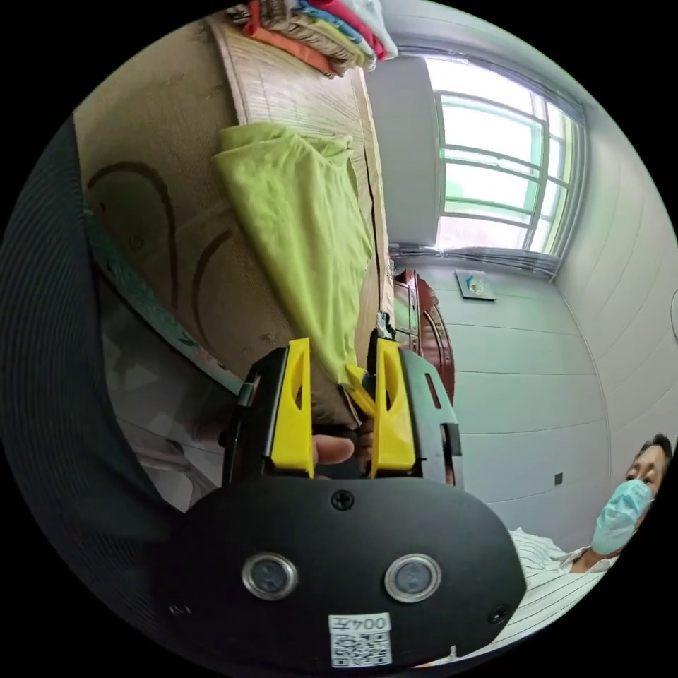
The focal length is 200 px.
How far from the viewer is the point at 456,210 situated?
7.455 feet

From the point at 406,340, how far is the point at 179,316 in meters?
2.001

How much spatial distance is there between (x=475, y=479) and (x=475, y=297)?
2372mm

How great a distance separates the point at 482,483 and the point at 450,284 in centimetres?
268.3

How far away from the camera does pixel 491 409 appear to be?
1771 millimetres

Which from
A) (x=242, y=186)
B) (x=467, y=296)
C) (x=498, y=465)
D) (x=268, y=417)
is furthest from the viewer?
(x=467, y=296)

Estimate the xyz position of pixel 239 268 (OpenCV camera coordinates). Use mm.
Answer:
(-120, -91, 207)

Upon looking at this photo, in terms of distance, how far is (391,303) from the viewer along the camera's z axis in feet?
7.080

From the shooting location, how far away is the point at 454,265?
284.3 centimetres

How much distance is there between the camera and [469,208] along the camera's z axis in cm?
221.9

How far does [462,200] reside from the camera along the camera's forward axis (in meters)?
2.149

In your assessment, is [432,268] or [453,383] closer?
[453,383]

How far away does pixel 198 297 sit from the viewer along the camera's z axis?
9.08 inches

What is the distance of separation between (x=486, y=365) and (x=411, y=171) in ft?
8.454

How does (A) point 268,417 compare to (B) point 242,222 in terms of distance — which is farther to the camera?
(B) point 242,222

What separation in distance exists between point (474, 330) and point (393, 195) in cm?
208.3

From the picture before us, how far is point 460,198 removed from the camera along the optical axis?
2145mm

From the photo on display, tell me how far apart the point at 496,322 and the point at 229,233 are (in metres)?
3.092

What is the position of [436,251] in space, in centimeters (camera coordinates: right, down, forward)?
(148.5, -147.3, 272.3)

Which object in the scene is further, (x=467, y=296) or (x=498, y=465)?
(x=467, y=296)

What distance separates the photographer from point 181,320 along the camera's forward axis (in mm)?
259

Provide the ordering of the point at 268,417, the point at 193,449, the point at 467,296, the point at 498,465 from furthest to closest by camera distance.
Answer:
1. the point at 467,296
2. the point at 498,465
3. the point at 193,449
4. the point at 268,417

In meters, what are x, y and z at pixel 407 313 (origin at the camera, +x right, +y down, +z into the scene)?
(0.777, -0.381, 2.239)
